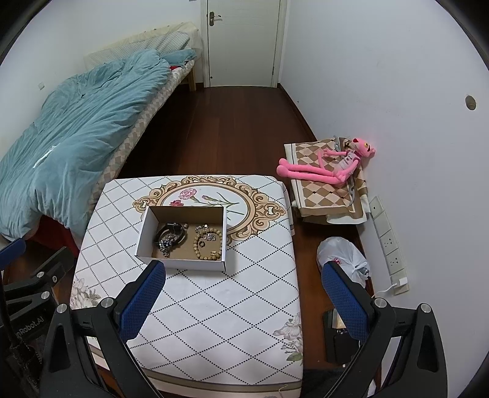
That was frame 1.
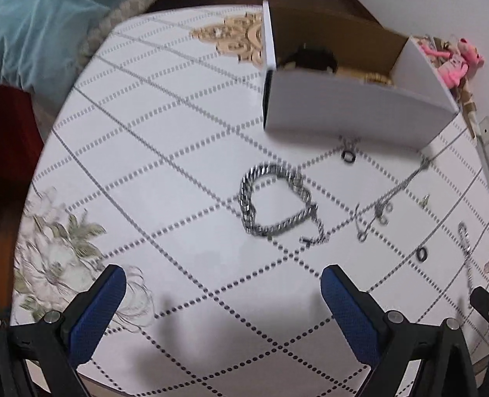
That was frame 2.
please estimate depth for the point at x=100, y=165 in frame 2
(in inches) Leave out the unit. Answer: 7.6
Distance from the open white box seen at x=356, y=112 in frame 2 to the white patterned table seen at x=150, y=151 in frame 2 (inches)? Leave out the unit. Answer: 7.2
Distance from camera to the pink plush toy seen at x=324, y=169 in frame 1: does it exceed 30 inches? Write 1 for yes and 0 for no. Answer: 1
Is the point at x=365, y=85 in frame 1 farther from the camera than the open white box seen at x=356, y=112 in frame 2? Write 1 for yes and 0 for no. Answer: 1
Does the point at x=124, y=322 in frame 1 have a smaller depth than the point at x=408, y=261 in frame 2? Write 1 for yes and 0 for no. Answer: 1
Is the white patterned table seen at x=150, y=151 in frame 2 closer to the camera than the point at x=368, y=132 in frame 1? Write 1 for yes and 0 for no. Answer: 1
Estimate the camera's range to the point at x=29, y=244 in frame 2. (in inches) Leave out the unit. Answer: 6.4
